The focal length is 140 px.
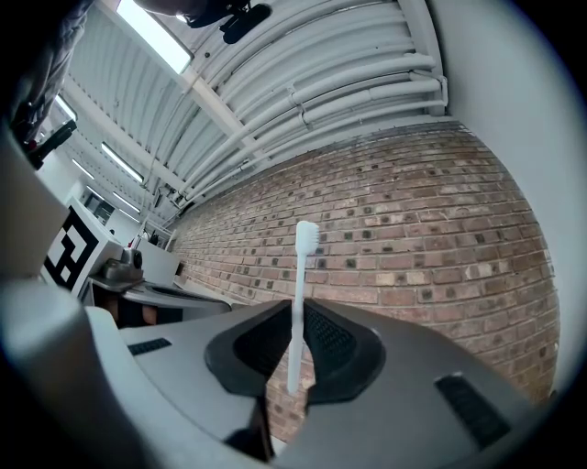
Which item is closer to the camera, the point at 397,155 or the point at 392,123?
the point at 397,155

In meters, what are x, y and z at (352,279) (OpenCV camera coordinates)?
(0.193, 0.164, 0.466)

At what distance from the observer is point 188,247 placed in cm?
143.8

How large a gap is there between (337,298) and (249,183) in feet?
4.36

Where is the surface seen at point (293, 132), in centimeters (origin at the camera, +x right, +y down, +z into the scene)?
(-3.6, -79.3, 94.4)

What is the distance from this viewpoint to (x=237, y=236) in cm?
96.2

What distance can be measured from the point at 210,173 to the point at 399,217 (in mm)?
1859

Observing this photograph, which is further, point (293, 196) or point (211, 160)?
point (211, 160)

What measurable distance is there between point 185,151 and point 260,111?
135.0 centimetres

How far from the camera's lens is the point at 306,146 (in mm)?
1064

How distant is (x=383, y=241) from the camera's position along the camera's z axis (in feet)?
1.55

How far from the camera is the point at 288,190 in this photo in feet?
3.01

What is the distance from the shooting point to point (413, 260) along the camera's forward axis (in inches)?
15.33

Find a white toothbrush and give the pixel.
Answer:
[302, 284]

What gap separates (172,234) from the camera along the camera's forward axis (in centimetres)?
200.2

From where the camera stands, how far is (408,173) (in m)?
0.54

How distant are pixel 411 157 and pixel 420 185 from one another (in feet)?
0.73

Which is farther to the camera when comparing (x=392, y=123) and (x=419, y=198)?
(x=392, y=123)
